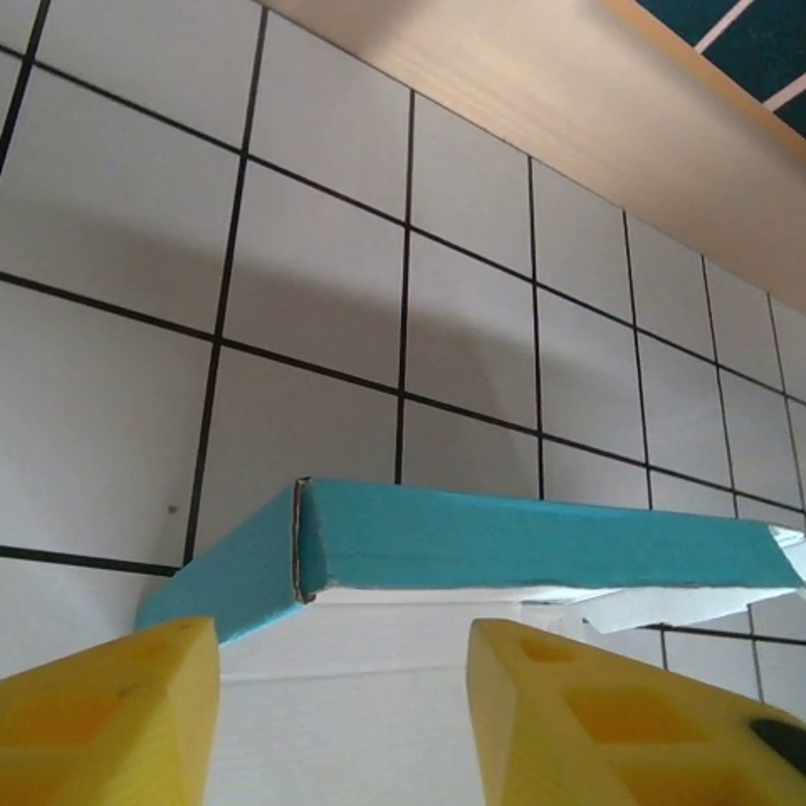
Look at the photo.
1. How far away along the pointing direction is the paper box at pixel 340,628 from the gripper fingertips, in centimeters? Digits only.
14.5
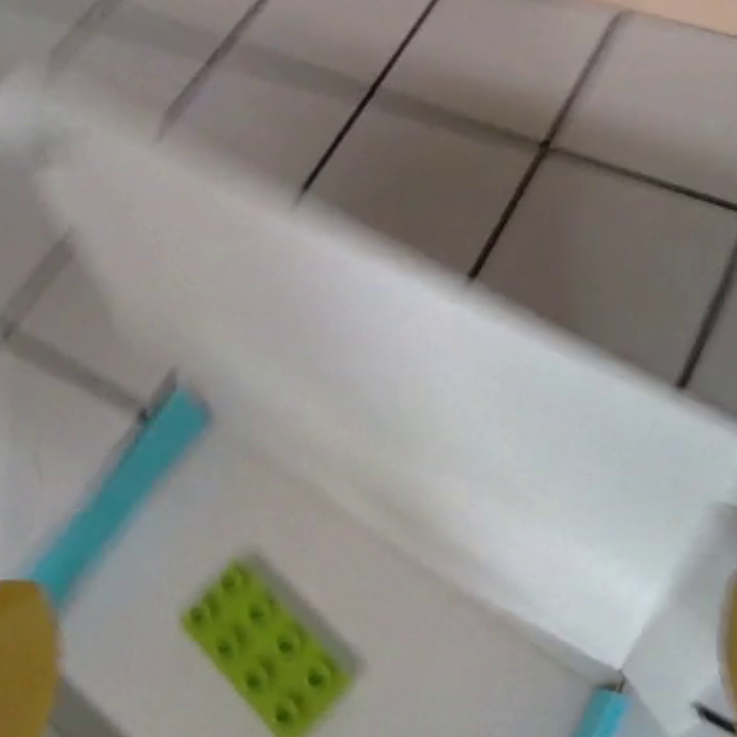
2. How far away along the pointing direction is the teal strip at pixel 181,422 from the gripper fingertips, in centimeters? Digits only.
22.3
